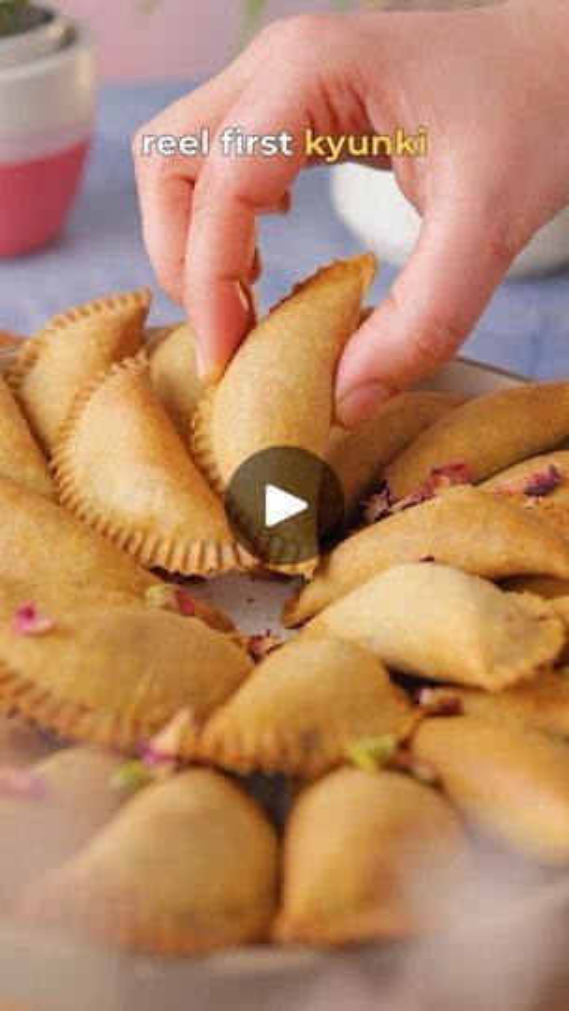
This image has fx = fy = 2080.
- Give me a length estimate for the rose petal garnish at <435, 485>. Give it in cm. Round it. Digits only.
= 2
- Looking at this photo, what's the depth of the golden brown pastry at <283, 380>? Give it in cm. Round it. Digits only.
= 55
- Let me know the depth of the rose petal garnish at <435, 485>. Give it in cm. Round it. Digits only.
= 56
